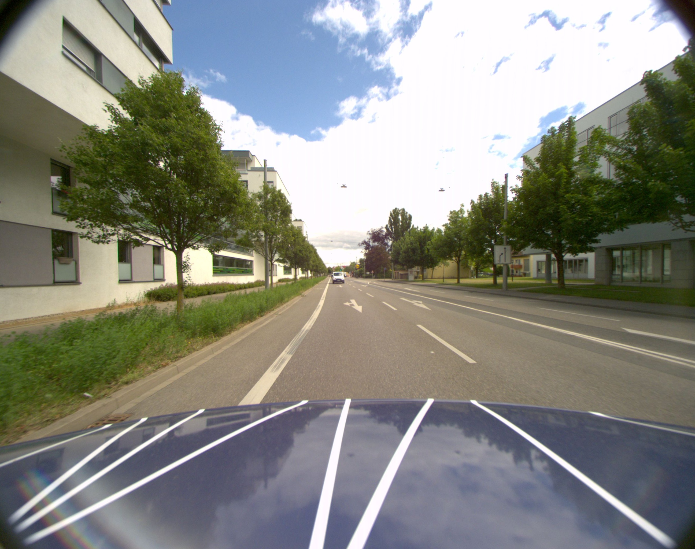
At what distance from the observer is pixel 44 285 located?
958cm

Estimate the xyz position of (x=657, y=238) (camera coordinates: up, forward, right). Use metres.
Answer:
(2.80, 17.49, 22.08)

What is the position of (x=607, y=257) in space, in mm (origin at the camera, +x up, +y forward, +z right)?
(1657, 20759, 22019)

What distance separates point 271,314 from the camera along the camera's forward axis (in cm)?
983

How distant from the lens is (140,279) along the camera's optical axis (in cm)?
1437

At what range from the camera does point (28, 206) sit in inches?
357

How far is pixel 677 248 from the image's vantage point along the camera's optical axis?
16.4 metres

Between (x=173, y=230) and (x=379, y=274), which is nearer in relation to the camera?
(x=173, y=230)

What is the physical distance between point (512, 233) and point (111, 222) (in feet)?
75.7

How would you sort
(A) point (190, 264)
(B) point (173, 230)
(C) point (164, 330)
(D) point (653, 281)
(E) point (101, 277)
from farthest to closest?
(D) point (653, 281) > (A) point (190, 264) > (E) point (101, 277) > (B) point (173, 230) > (C) point (164, 330)

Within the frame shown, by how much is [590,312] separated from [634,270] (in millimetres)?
18156

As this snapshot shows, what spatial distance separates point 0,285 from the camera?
8315mm

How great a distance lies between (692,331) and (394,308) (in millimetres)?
9016

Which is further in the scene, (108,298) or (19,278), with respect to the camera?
(108,298)

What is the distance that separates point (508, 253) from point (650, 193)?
9.92 metres

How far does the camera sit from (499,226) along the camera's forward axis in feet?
79.6

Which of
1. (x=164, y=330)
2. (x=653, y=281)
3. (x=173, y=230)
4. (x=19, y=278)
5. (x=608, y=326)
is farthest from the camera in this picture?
(x=653, y=281)

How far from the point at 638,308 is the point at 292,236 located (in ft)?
62.3

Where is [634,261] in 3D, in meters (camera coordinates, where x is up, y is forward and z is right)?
(1.43, 21.74, 25.43)

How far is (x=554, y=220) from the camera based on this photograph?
640 inches

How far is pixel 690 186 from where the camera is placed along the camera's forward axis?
943 cm

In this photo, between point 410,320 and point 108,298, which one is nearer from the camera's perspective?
point 410,320

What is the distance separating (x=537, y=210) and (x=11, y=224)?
26.4 m
